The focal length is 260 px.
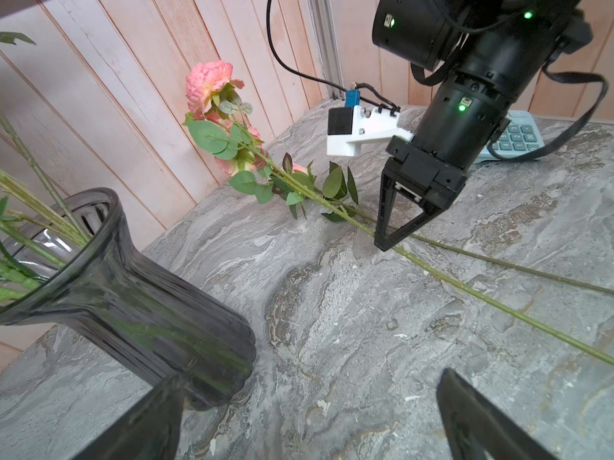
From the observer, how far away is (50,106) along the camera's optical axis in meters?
0.36

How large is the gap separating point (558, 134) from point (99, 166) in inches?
27.71

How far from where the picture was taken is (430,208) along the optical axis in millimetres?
229

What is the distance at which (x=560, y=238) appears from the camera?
0.28 metres

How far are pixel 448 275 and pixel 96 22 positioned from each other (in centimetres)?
56.8

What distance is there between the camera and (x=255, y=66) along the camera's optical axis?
56.4cm

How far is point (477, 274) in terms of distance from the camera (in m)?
0.28

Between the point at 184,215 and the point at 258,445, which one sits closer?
the point at 258,445

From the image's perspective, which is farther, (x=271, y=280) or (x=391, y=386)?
(x=271, y=280)

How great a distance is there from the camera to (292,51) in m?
0.62

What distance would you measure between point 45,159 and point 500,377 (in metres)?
0.60

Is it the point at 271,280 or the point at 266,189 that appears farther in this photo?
the point at 271,280

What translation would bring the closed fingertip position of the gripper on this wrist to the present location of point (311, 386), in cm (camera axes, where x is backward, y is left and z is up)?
(-16.9, -0.4, -9.9)

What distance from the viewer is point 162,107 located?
1.506 ft

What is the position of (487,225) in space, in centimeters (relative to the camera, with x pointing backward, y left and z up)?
(-32.0, -22.5, 0.5)

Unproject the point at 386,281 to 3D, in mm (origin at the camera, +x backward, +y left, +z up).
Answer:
(-311, -96, -60)

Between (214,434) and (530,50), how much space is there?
0.41 metres

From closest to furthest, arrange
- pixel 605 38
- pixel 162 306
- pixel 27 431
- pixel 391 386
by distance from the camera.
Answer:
1. pixel 162 306
2. pixel 391 386
3. pixel 27 431
4. pixel 605 38

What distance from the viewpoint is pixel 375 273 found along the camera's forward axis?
0.32 m

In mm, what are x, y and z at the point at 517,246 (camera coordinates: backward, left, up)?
(-291, -241, -18)

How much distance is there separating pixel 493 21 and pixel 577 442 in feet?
0.96

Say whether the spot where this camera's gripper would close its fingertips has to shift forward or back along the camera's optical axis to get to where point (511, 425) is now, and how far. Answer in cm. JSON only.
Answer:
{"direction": "back", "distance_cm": 3.0}

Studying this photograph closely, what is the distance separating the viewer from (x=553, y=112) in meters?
0.46

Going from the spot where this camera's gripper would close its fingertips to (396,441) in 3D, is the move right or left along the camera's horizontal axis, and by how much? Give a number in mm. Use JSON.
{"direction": "right", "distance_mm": 76}

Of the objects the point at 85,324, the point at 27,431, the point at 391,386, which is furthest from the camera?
the point at 27,431

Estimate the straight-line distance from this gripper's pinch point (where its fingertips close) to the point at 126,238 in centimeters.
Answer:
15.7

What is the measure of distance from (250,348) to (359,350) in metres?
0.12
